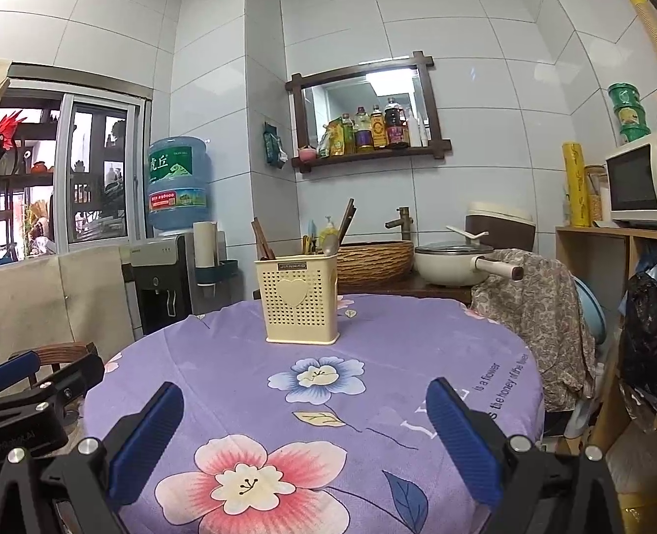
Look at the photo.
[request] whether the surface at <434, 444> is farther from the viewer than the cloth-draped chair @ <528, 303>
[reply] No
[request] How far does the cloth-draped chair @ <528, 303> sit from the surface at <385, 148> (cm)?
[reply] 87.3 cm
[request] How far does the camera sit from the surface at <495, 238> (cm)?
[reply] 101.4 cm
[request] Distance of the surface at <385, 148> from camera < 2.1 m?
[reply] Yes
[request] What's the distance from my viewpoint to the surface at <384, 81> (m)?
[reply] 1.309 m
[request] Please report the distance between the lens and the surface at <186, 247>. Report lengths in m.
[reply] 1.018 m
